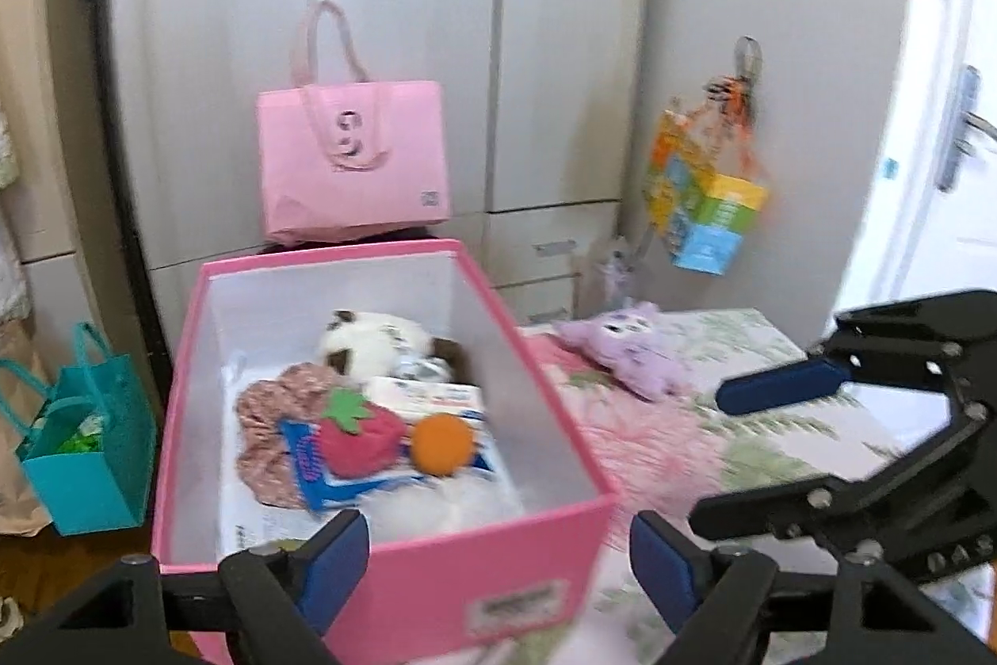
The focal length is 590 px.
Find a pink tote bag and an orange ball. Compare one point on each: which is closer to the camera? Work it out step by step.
Pink tote bag: at (350, 156), depth ≈ 91.6 cm
Orange ball: at (442, 444), depth ≈ 36.1 cm
Comparison: 36.1 < 91.6
Answer: orange ball
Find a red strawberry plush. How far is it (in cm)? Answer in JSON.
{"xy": [354, 433], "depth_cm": 33.6}
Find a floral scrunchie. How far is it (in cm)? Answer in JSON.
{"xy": [269, 410], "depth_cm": 39.1}
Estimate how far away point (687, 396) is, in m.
0.502
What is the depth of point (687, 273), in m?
1.179
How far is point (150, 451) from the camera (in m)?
1.024
